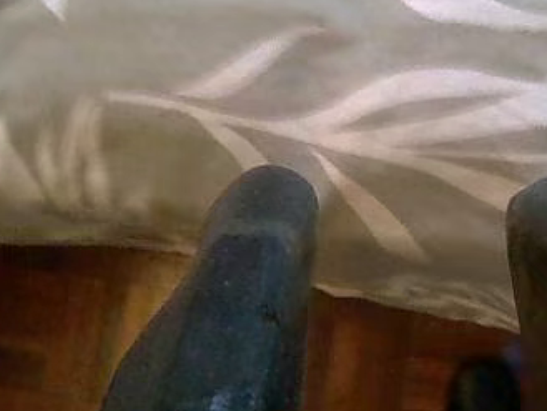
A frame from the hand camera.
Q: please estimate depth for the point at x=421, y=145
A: 277 millimetres
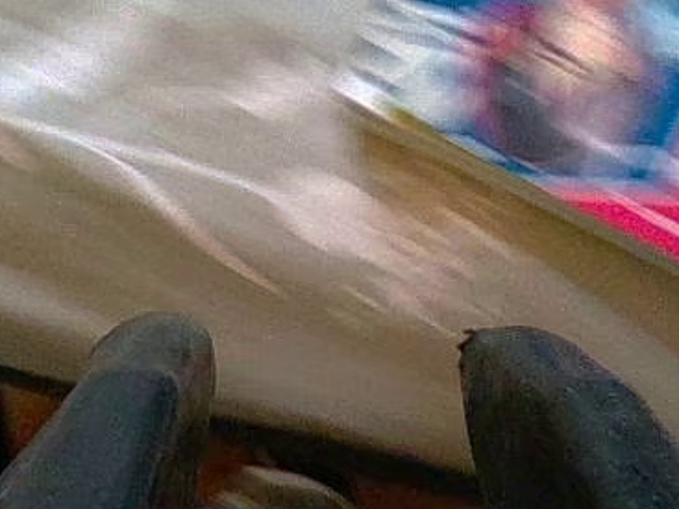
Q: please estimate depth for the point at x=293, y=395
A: 242 millimetres
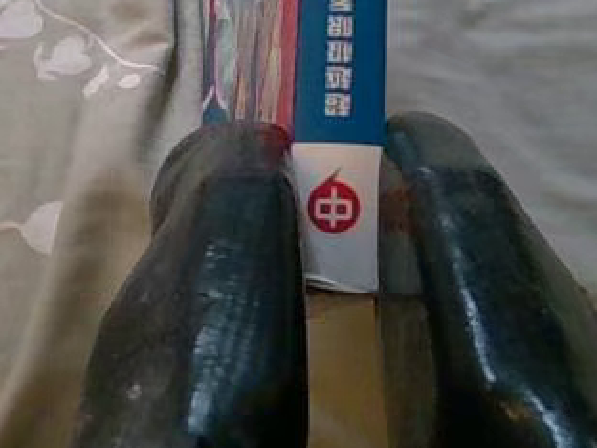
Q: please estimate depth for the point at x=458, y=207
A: 72 millimetres
